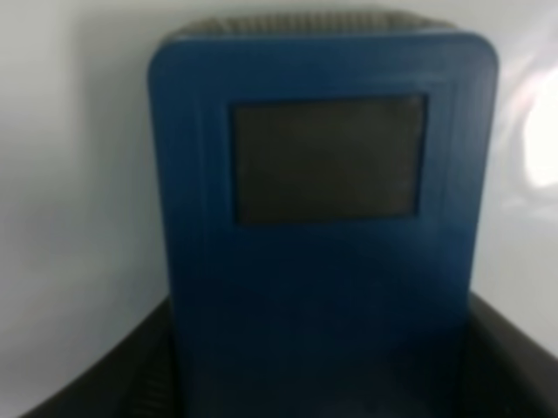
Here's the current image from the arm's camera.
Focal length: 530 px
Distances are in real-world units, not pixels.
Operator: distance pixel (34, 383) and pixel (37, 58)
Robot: 90 mm
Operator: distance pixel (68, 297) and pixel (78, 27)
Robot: 70 mm
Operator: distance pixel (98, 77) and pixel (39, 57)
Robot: 13 mm
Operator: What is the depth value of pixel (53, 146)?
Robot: 130 mm
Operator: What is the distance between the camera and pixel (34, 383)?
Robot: 152 mm
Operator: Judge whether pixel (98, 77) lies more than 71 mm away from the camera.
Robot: yes
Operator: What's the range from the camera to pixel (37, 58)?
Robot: 123 mm
